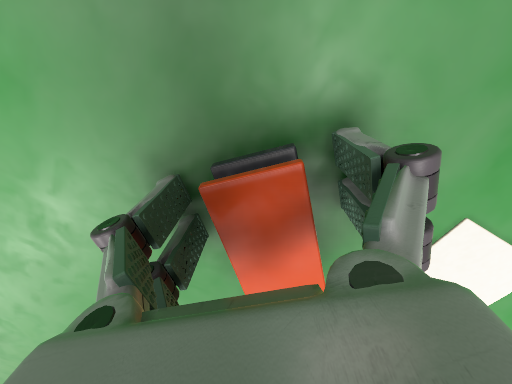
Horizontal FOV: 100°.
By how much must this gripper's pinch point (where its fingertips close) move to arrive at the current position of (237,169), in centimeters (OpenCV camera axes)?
(-1.4, -1.6, -0.7)

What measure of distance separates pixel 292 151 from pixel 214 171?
4.5cm

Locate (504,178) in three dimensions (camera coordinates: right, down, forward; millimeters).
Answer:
(148, -8, 127)

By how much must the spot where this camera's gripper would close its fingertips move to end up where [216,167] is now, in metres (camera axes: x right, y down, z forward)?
(-0.026, -0.017, -0.007)

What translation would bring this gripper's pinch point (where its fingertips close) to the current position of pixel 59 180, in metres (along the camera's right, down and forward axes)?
(-0.131, -0.010, 0.010)

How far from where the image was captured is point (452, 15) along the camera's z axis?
0.09 metres

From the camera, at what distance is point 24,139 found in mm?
127

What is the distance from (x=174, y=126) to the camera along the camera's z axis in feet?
0.39

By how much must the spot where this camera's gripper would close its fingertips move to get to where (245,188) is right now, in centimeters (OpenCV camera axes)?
(-0.8, -0.5, -3.0)

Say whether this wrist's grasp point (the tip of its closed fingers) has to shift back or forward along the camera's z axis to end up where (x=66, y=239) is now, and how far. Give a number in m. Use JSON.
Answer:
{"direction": "forward", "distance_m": 0.033}

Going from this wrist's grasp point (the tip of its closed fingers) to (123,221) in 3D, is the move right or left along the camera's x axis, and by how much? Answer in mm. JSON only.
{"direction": "left", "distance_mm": 59}

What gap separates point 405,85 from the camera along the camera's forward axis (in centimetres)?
10.6

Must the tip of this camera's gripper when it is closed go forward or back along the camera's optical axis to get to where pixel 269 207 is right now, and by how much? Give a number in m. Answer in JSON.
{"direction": "back", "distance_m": 0.026}

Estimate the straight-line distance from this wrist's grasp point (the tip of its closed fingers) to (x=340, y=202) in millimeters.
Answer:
51

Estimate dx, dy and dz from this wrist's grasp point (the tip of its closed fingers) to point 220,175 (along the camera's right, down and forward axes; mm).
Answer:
(-24, -13, -5)

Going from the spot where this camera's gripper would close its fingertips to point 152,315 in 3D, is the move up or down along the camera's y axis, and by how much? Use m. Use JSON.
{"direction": "down", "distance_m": 0.024}

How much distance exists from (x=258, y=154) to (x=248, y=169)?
1.0cm

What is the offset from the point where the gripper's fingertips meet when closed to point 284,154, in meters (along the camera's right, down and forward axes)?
(0.012, -0.023, -0.012)

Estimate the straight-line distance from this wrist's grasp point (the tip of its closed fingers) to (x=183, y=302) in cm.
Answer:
13.4
